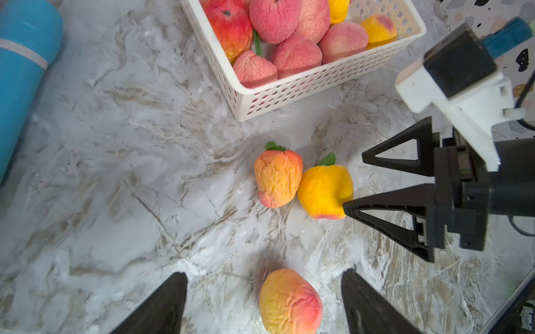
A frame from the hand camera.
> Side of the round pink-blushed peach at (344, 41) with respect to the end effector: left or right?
For the round pink-blushed peach at (344, 41), it's right.
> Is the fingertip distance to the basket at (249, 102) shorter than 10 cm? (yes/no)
no
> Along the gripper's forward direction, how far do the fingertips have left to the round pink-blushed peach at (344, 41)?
26.1 cm or so.
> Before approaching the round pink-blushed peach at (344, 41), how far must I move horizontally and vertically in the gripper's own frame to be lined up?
Move 11.6 cm right and 12.6 cm up.
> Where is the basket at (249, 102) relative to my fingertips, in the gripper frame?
Move 1.8 cm left, 5.8 cm up and 17.4 cm forward.
